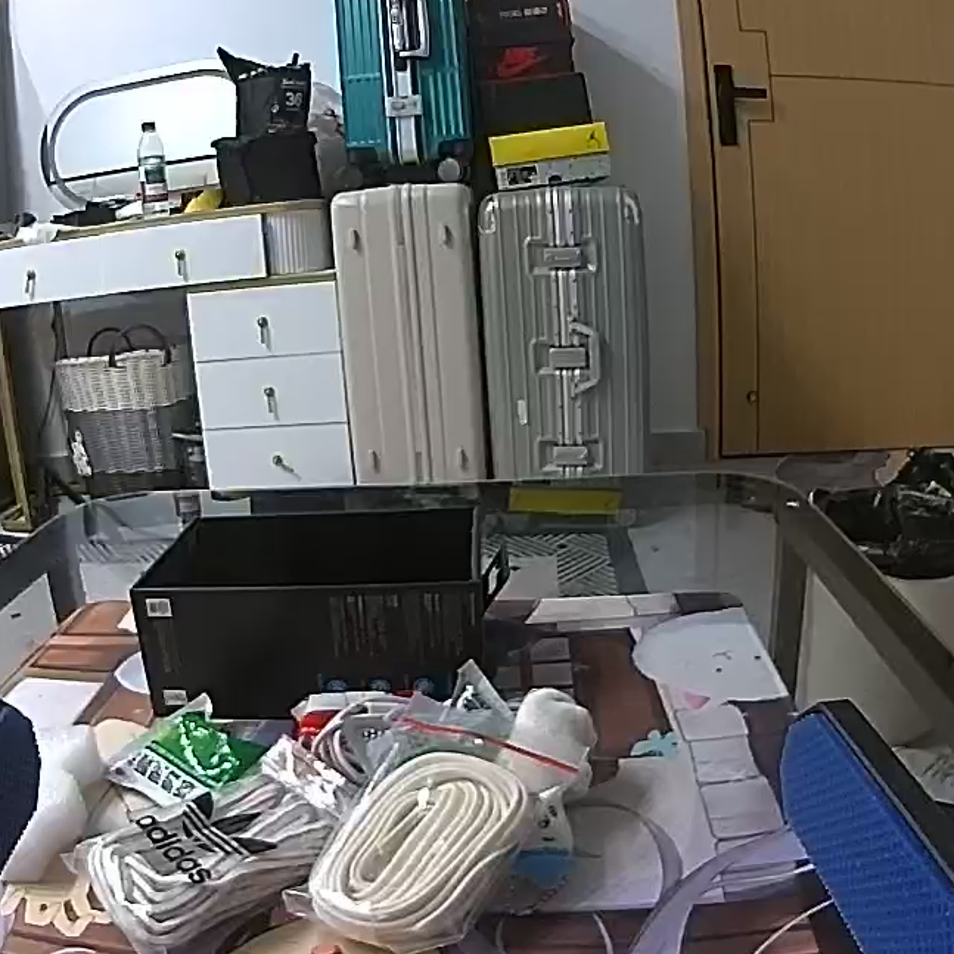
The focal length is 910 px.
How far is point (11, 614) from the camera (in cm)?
63.5
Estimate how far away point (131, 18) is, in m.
2.235
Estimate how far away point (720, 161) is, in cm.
216.8
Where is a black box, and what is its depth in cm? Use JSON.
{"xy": [258, 609], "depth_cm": 42.2}
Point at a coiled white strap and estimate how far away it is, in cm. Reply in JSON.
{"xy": [406, 876], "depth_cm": 28.4}
